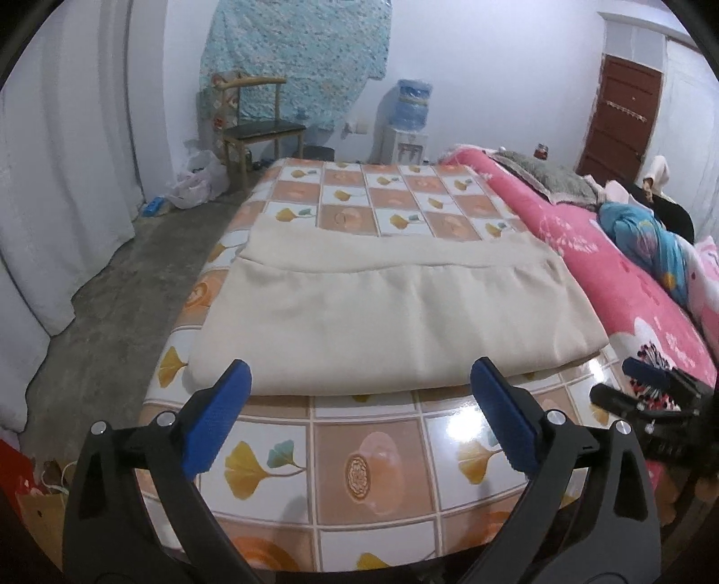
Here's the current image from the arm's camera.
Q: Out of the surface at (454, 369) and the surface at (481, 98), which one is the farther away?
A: Probably the surface at (481, 98).
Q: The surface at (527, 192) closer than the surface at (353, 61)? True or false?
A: True
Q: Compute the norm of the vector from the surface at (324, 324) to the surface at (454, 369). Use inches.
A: My estimate is 5.0 inches.
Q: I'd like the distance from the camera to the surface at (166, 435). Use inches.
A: Close to 2.2 inches.
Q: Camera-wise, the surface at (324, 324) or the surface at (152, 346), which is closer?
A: The surface at (324, 324) is closest.
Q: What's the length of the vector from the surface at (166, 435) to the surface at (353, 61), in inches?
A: Best guess: 85.7 inches.
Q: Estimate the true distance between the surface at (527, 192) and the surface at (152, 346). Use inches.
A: About 49.6 inches, straight-line.
